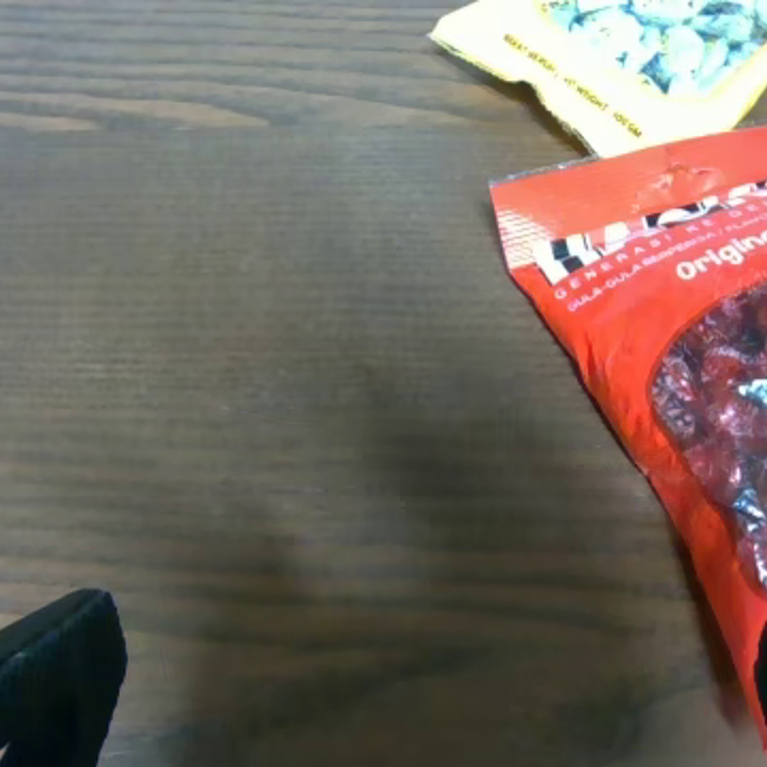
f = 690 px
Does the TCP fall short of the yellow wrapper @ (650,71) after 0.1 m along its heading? Yes
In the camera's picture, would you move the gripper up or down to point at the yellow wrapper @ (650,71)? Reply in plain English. Up.
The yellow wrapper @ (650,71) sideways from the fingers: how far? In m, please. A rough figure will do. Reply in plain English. Looks like 0.08 m to the right.
